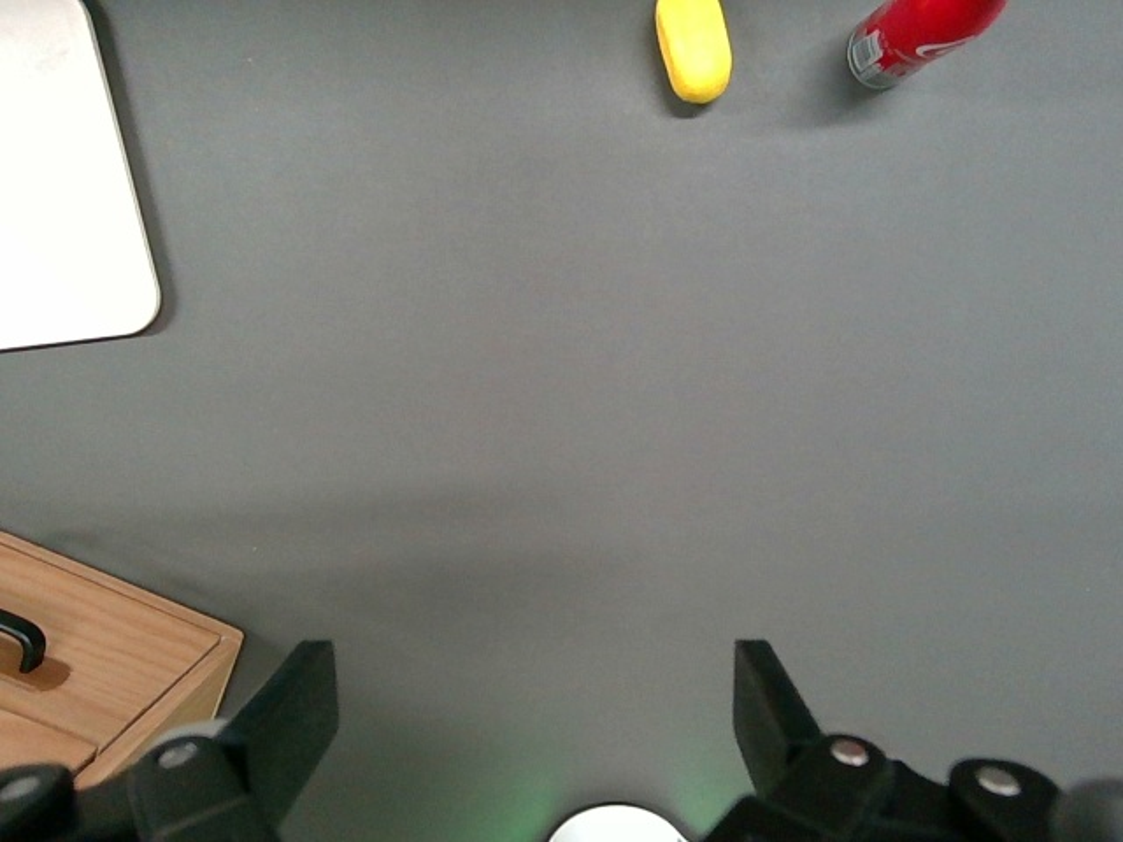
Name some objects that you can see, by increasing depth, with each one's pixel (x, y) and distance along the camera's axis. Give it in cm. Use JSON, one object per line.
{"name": "yellow object", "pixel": [693, 42], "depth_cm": 45.1}
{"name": "wooden drawer box", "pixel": [123, 665], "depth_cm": 50.8}
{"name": "white rectangular board", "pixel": [76, 264], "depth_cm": 53.1}

